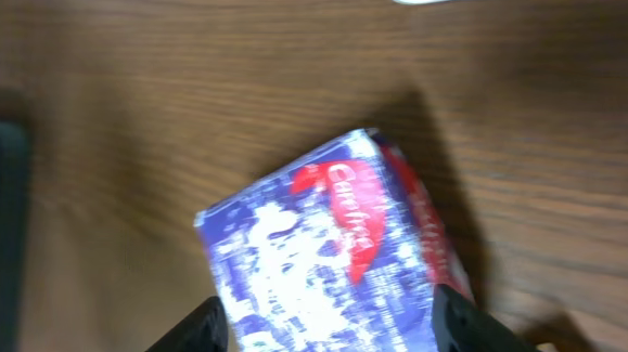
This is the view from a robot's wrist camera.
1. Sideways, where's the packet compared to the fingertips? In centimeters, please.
right by 0.5 centimetres
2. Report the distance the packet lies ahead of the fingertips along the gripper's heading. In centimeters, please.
approx. 4.0 centimetres
